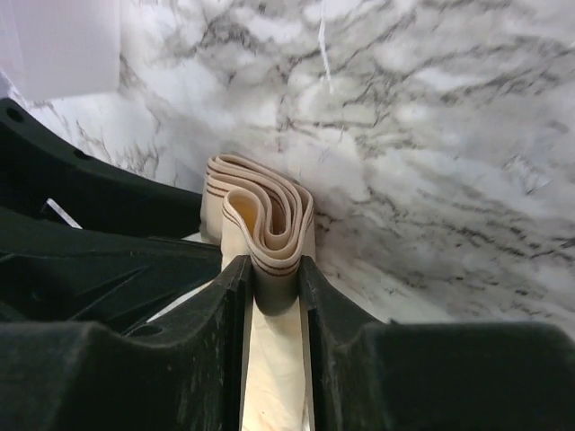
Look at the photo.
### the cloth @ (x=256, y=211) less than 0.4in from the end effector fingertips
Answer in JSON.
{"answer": false}

